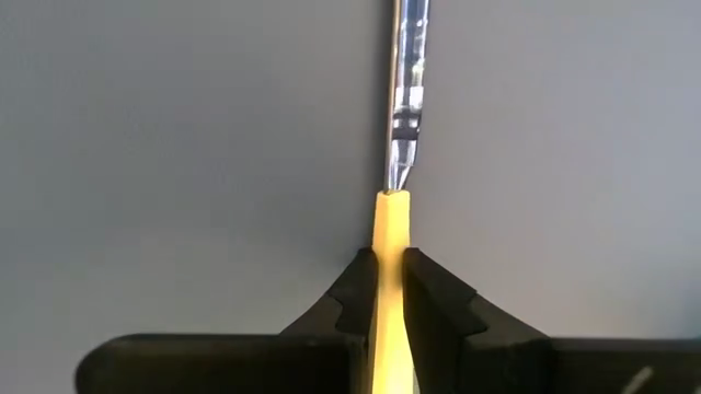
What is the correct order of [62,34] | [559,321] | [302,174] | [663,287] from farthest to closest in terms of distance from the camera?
[663,287] → [559,321] → [302,174] → [62,34]

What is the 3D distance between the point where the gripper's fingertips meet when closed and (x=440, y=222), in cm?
2.1

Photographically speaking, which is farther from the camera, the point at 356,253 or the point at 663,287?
the point at 663,287

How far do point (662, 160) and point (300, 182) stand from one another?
6.69 inches

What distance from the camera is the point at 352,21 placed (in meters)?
0.081

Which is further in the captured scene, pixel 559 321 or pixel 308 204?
pixel 559 321

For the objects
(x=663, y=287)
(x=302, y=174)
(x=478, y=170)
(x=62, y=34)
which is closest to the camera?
(x=62, y=34)

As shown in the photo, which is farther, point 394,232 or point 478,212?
point 478,212

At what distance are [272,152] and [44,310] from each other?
0.056 m

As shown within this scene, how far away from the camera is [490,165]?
0.113m

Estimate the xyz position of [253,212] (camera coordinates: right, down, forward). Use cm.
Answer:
(-2.4, 0.3, 8.4)

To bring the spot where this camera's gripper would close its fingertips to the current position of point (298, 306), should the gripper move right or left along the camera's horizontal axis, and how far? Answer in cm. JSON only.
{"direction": "left", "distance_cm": 2.5}

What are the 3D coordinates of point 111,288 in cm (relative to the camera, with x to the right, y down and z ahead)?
(-5.2, 1.9, 7.6)

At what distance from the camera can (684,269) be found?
0.206 meters

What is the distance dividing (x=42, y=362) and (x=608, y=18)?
0.600 ft

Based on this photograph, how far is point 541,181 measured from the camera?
4.97 inches

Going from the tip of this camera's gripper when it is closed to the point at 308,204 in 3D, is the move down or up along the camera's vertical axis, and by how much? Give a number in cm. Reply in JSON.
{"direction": "up", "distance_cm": 1.8}

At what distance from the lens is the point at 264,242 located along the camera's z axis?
3.45 inches

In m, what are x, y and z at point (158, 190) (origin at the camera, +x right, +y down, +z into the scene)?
(-0.041, -0.002, 0.074)

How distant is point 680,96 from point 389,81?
14.5 cm

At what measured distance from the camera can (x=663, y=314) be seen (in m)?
0.211

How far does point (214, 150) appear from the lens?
7.6cm

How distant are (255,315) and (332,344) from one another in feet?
0.211

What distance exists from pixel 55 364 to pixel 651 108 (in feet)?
0.691

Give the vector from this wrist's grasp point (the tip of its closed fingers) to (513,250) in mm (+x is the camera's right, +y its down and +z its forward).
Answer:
(49, -1, 21)

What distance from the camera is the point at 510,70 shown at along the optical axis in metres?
0.105

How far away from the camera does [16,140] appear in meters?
0.062
